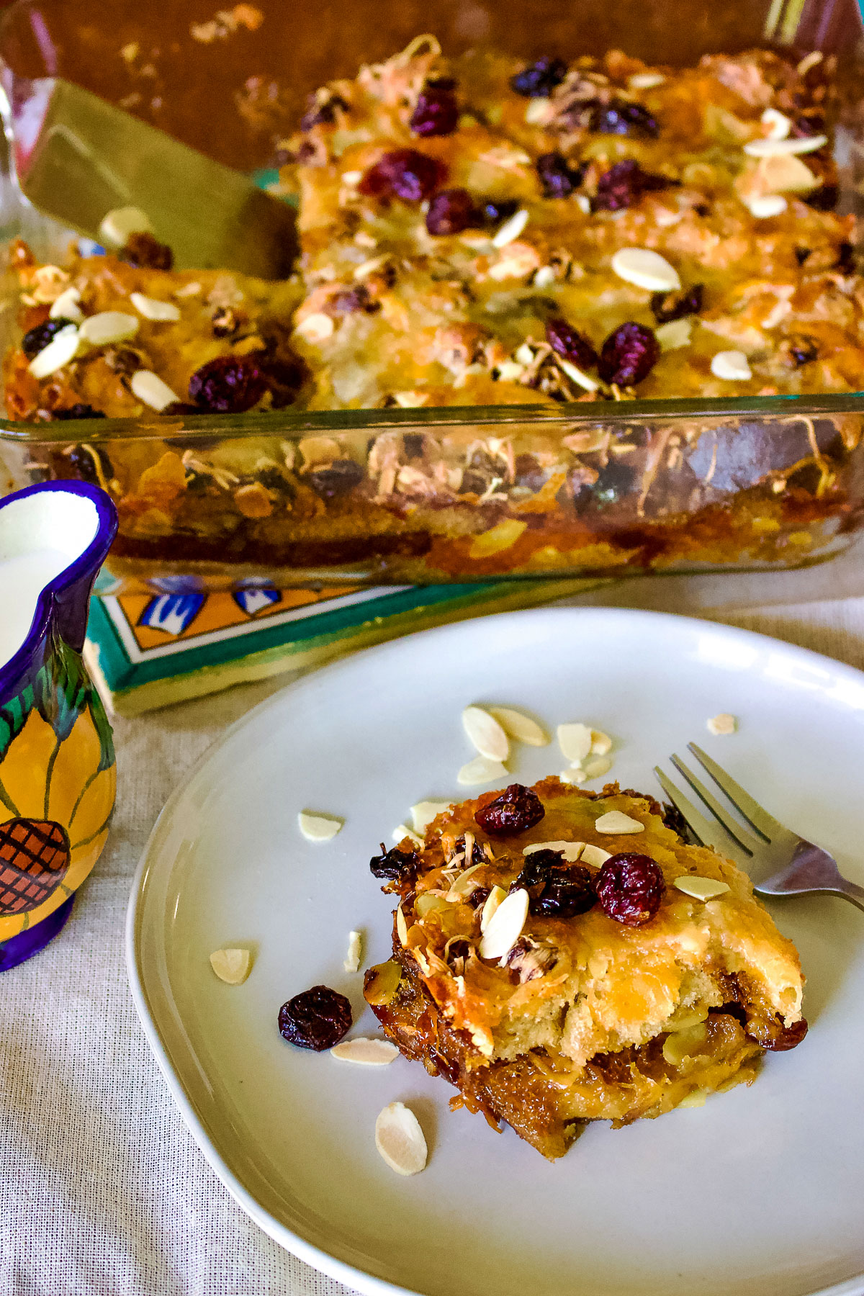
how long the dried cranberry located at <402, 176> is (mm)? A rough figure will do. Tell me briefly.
Best guess, 24 mm.
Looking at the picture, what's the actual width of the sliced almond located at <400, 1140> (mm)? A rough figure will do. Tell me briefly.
Something like 9 mm.
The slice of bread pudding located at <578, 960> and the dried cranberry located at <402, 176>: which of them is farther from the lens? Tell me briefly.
Looks like the dried cranberry.
